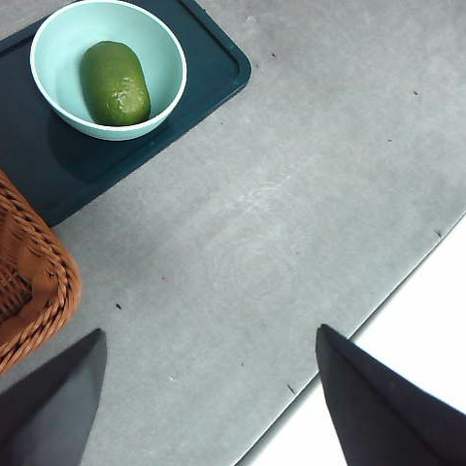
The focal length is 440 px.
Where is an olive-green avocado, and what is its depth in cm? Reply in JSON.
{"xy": [116, 82], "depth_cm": 36.4}
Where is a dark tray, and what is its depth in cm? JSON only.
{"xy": [13, 146], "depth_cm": 37.6}
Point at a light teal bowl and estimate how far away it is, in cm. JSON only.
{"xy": [57, 82], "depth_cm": 37.6}
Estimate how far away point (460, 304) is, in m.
0.429
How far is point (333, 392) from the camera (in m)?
0.108
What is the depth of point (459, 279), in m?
0.438
